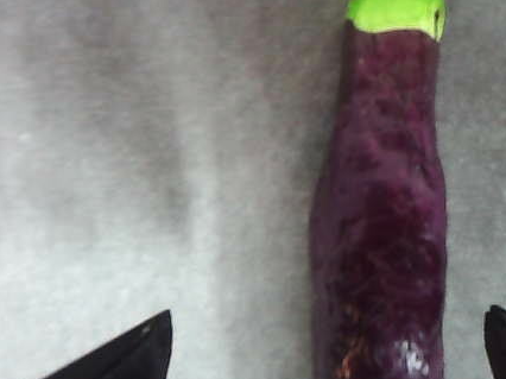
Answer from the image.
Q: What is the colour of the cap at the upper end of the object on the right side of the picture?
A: The cap is bright green.
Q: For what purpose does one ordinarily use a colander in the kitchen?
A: A colander is ordinarily used to drain liquid from foods such as cooked pasta or washed vegetables.
Q: gripper has to go left to reach the purple eggplant seen at (383, 288)?
A: Nope.
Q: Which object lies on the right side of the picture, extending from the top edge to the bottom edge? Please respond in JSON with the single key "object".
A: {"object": "eggplant"}
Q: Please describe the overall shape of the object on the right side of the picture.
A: The object is long and rounded, with a narrower upper part that widens towards the bottom.
